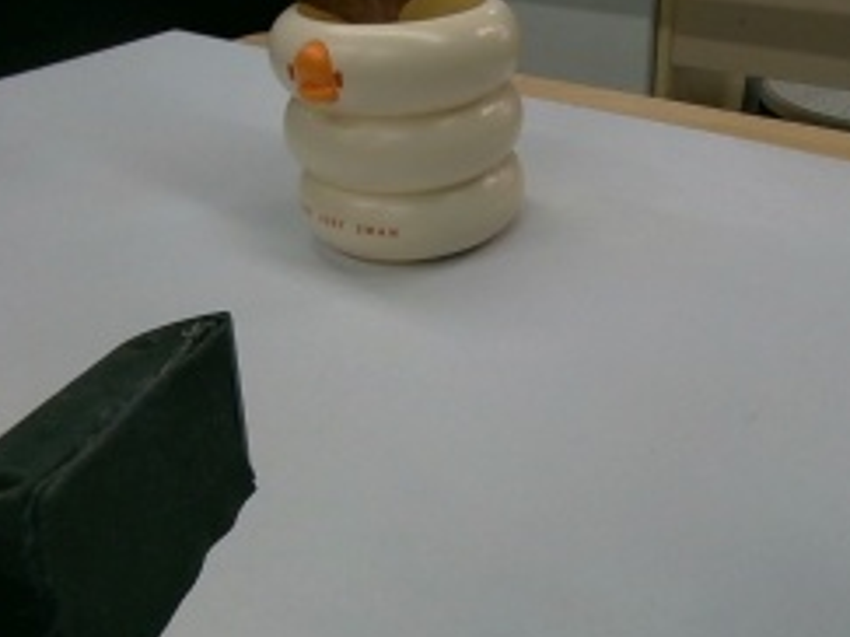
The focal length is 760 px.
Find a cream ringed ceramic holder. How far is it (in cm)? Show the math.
Location: (404, 106)
Edge pixels: (391, 26), (426, 258)
Apparent size = sqrt((426 - 391)**2 + (258 - 26)**2) = 235 px
Actual size ~ 9.3 cm
Depth = focal length * actual size / apparent size = 760 * 9.3 / 235 = 30.1 cm
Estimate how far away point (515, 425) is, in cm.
24.4
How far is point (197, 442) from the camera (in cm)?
7.9
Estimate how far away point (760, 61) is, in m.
1.45
